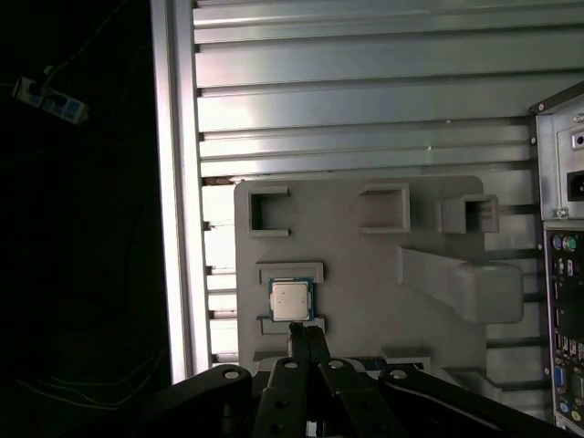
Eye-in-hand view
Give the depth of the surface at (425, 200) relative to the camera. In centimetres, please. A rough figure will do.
32
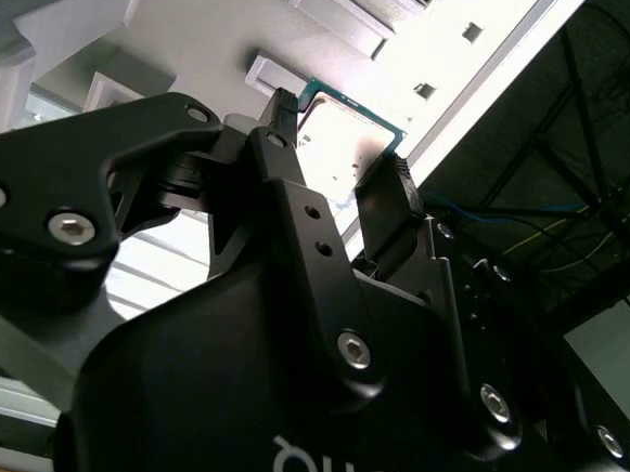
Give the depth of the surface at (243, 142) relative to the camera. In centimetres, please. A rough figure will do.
12
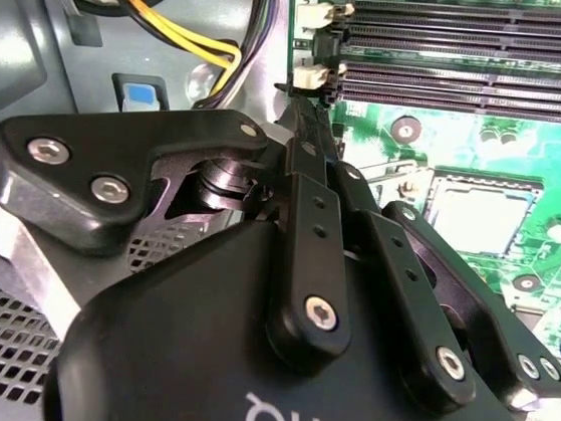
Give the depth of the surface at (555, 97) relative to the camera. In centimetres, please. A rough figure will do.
14
